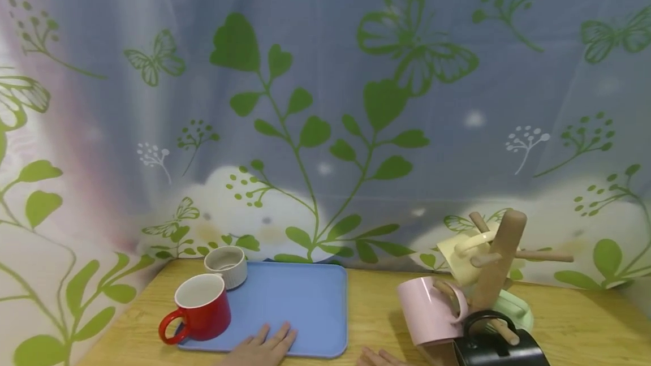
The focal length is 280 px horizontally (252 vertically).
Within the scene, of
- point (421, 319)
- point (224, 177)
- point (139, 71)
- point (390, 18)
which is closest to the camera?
point (390, 18)

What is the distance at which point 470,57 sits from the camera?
1.219 ft

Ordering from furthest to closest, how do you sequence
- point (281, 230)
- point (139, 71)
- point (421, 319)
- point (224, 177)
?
point (281, 230)
point (224, 177)
point (421, 319)
point (139, 71)

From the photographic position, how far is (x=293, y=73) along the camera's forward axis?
409mm

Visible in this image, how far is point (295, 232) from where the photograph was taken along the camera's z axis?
1.970ft

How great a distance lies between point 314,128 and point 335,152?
0.177 feet

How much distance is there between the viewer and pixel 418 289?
18.90 inches

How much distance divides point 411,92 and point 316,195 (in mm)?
249

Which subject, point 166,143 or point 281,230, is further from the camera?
point 281,230

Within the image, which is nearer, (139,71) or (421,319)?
(139,71)

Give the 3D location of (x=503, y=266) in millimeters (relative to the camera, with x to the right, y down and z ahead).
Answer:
(228, 119, 368)

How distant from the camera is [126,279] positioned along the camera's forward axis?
55.7 cm

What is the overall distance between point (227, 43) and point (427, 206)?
0.44 meters

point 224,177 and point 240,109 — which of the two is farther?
point 224,177

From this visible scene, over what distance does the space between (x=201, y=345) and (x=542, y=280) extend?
0.68m

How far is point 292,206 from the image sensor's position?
0.55 metres

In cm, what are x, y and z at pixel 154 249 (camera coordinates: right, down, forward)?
(-38.2, 16.5, 64.3)

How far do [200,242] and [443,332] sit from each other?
527 millimetres

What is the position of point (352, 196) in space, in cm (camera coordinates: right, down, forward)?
(4.8, 2.6, 51.7)

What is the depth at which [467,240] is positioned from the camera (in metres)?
0.40

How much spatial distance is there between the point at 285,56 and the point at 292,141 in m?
0.14

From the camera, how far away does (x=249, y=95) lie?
436 millimetres

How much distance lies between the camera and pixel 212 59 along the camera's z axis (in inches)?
15.52
